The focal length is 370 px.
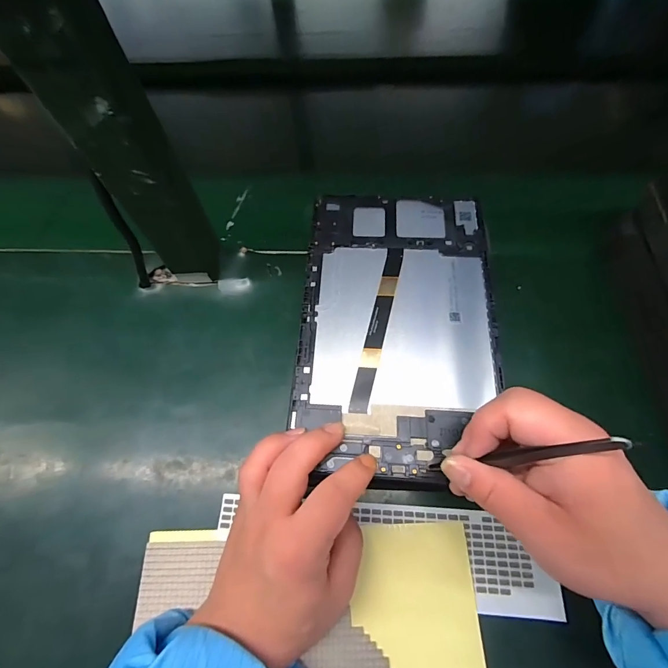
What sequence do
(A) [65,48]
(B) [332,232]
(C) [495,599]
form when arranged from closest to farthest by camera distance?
(A) [65,48], (C) [495,599], (B) [332,232]

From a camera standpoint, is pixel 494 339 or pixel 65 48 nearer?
pixel 65 48

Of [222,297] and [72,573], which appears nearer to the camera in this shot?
[72,573]

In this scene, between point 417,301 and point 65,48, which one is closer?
point 65,48

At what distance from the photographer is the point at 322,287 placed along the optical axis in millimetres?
302

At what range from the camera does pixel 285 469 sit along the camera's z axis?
21.9cm

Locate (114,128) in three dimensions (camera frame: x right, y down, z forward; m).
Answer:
(-0.134, -0.125, 0.225)

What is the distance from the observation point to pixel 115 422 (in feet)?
1.048

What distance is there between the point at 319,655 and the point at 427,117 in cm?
76.5

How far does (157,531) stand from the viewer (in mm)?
281

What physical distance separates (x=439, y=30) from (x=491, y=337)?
0.891 meters

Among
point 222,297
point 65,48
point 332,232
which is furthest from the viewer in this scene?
point 222,297

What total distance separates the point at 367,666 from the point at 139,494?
203 millimetres

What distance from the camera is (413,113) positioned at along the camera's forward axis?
0.670 meters

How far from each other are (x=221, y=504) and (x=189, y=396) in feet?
0.313

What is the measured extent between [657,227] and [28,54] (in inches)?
17.03

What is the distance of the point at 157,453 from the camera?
0.999ft

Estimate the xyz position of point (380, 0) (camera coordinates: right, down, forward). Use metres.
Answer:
(0.106, -0.767, 0.847)

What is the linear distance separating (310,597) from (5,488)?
0.272 meters

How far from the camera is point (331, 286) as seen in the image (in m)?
0.301

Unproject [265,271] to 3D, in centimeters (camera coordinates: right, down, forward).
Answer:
(-6.9, -6.4, 37.4)

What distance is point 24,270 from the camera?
0.383m

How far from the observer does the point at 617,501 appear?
0.548 feet
